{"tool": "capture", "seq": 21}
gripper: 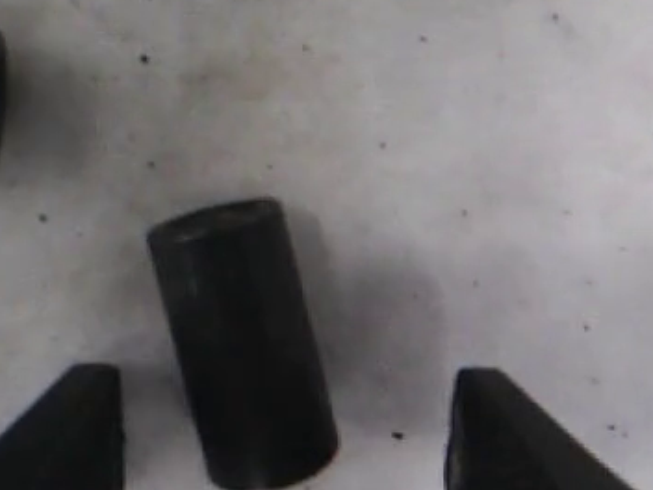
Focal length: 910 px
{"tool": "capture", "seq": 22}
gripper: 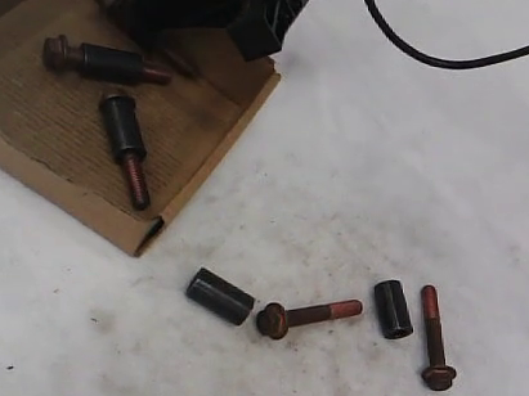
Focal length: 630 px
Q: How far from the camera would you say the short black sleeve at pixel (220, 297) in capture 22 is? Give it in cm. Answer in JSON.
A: {"value_cm": 33.0}
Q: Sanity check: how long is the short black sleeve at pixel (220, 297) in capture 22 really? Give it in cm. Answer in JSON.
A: {"value_cm": 3.5}
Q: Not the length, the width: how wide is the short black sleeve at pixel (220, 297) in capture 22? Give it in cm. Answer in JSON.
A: {"value_cm": 1.7}
